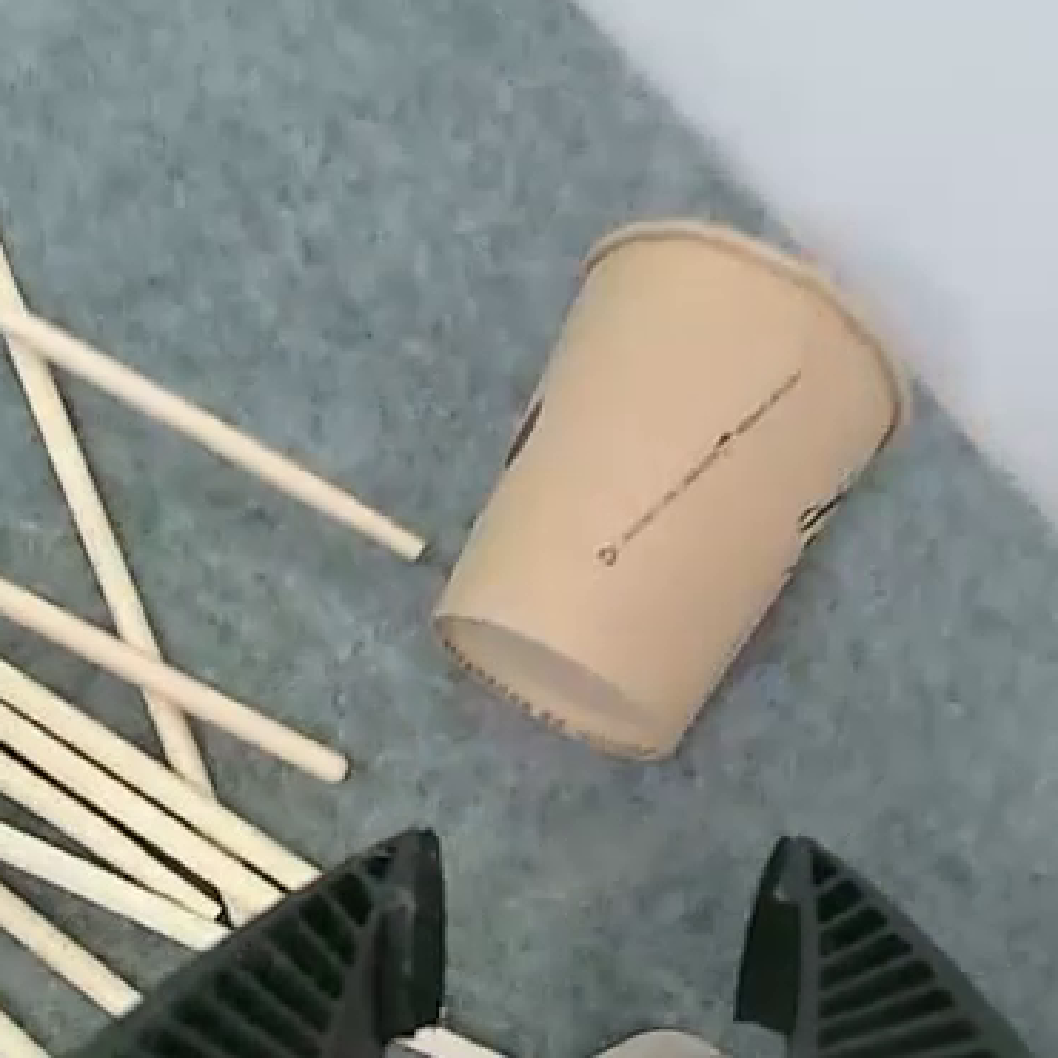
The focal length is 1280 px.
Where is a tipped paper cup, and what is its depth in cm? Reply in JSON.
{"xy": [674, 511], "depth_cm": 23.3}
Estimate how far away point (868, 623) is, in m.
0.315
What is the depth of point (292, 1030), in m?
0.101
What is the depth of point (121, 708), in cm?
24.2
